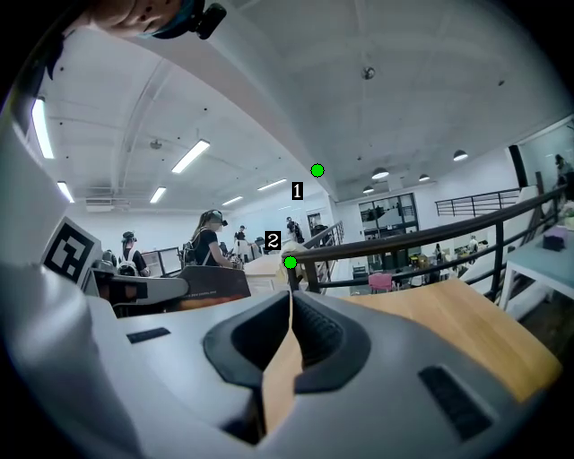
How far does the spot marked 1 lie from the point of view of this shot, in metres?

roughly 2.46 metres

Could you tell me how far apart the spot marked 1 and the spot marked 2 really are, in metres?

roughly 2.10 metres

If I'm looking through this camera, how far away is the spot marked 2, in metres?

roughly 0.89 metres

